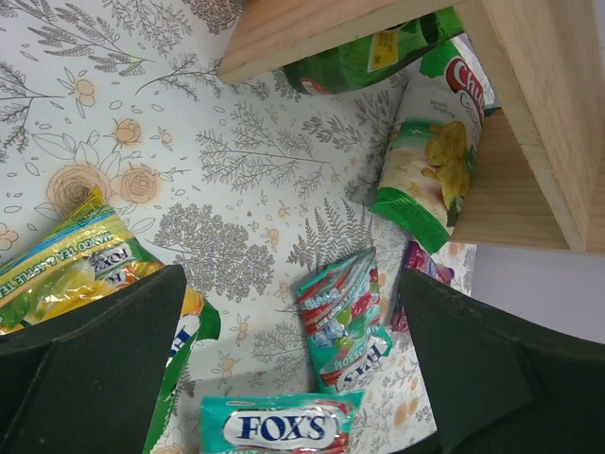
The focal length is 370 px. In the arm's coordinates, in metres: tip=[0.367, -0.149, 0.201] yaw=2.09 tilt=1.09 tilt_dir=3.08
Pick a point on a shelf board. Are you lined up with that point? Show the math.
Shelf board: at (278, 32)
Where the gripper would land if it went straight down: (136, 250)
Gap right in the picture ≈ 0.080 m
Gap up in the picture ≈ 0.156 m
Picture right, in the arm's axes = (cos(yaw), sin(yaw)) = (cos(2.09), sin(2.09)) = (-0.496, 0.868)
Picture up, in the arm's axes = (-sin(yaw), cos(yaw)) = (-0.868, -0.496)
Move = gap right × picture right + gap up × picture up = 0.080 × (-0.496, 0.868) + 0.156 × (-0.868, -0.496) = (-0.175, -0.008) m
Target = tip + move = (0.367, -0.149) + (-0.175, -0.008) = (0.192, -0.157) m
Length of the move = √((-0.175)² + (-0.008)²) = 0.175 m
Lined up (within 0.02 m)? 0.175 ≥ 0.02, so no
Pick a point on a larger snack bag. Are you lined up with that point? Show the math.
Larger snack bag: at (429, 161)
Where the gripper would land if it went straight down: (136, 250)
Gap right in the picture ≈ 0.330 m
Gap up in the picture ≈ 0.090 m
Picture right, in the arm's axes = (cos(yaw), sin(yaw)) = (cos(2.09), sin(2.09)) = (-0.496, 0.868)
Picture up, in the arm's axes = (-sin(yaw), cos(yaw)) = (-0.868, -0.496)
Move = gap right × picture right + gap up × picture up = 0.330 × (-0.496, 0.868) + 0.090 × (-0.868, -0.496) = (-0.242, 0.242) m
Target = tip + move = (0.367, -0.149) + (-0.242, 0.242) = (0.125, 0.093) m
Length of the move = √((-0.242)² + 0.242²) = 0.342 m
Lined up (within 0.02 m)? 0.342 ≥ 0.02, so no
